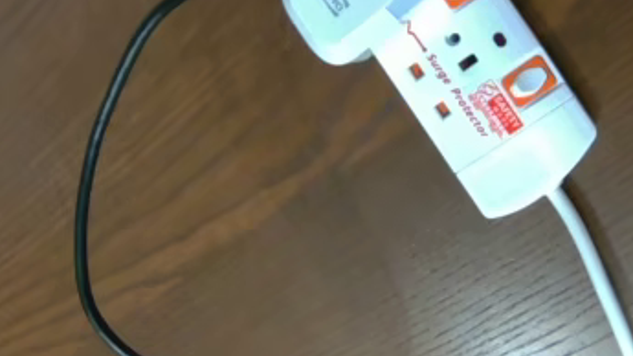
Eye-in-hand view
Q1. Say how far the surface at (549, 122) is from the surface at (70, 281).
Options: 13.7 inches | 27.5 inches
A1. 13.7 inches

Q2. Say how far the surface at (355, 169) is from the surface at (366, 26).
Options: 2.3 inches | 3.7 inches
A2. 3.7 inches

Q3. Say how far the surface at (536, 103) is from the surface at (175, 65).
Options: 29.5 inches | 12.8 inches | 19.4 inches | 8.4 inches
A3. 8.4 inches

Q4. i need the depth for the surface at (355, 169)
Options: 23.6 inches | 13.1 inches
A4. 13.1 inches

Q5. Farther one, the surface at (549, 122) or the surface at (175, 65)?
Options: the surface at (549, 122) | the surface at (175, 65)
A5. the surface at (175, 65)

